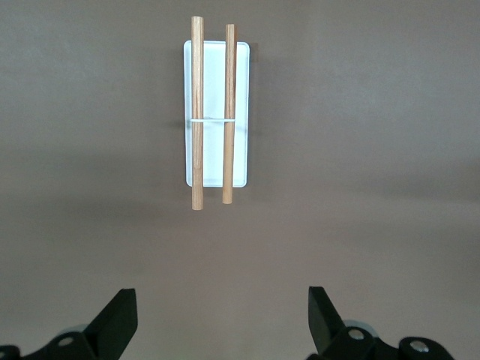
| offset from gripper axis to the rack at <214, 109> | Left: 4cm, up: 16cm |
| jaw tips to the rack at <214, 109> forward along the gripper's pointing direction | 33cm |
